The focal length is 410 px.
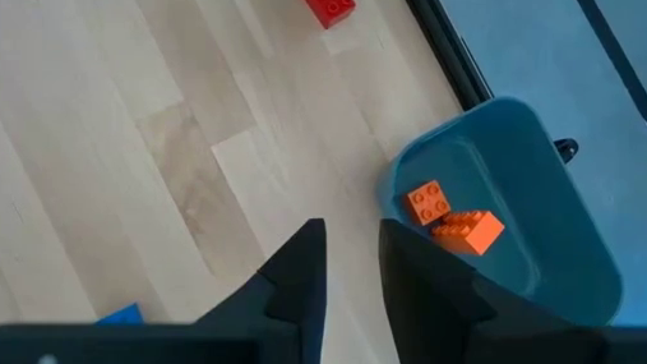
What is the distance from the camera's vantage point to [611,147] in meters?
1.478

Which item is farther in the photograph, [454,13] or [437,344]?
[454,13]

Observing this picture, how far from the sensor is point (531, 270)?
417mm

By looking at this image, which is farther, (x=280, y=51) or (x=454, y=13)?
(x=454, y=13)

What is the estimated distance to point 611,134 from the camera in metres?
1.482

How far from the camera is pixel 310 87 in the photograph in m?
0.390

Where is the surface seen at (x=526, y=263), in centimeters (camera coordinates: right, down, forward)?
(20.0, 8.1, 41.8)

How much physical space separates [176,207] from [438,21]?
0.306 metres

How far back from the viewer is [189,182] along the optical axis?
35.4cm

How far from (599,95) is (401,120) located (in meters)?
1.413

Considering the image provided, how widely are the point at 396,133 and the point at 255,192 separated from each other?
14.8 cm

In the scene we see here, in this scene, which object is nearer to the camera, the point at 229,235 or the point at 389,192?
the point at 389,192

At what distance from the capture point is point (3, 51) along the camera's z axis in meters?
0.327

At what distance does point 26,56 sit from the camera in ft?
1.086

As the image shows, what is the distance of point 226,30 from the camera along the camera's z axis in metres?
0.376

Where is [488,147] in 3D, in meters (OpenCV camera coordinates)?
(0.158, -0.033, 0.405)

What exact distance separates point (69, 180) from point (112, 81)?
92 millimetres

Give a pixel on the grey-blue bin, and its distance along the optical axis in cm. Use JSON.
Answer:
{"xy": [563, 224], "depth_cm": 37.8}
